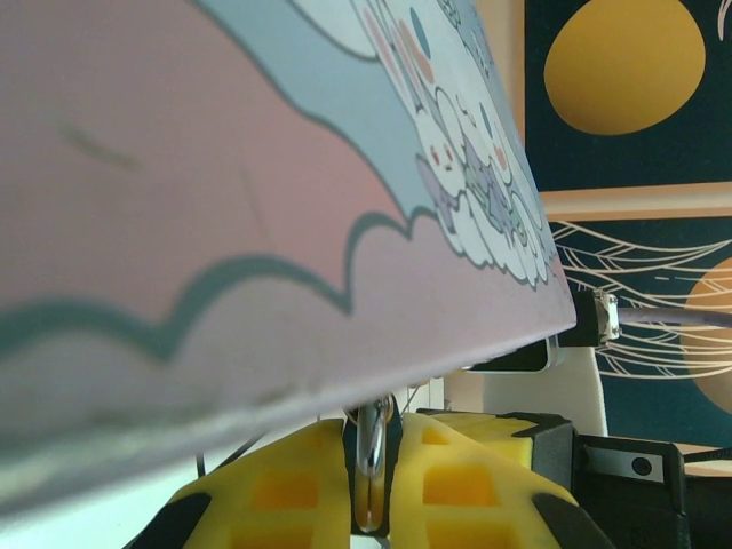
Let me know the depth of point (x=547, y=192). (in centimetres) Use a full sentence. Seen from the camera, point (x=547, y=192) lies at a depth of 62 centimetres.
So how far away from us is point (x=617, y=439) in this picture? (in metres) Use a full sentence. Point (x=617, y=439) appears at a camera distance of 0.17 metres.
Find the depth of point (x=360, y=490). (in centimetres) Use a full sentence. Along the camera's viewing axis, point (x=360, y=490) is 8 centimetres out.
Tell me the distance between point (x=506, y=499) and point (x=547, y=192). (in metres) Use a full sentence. As the crow flies, point (x=506, y=499) to point (x=547, y=192) is 0.62 metres.
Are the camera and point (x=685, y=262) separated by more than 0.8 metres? no
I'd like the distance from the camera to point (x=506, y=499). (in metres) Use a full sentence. The estimated depth of point (x=506, y=499) from the camera is 0.06 metres.
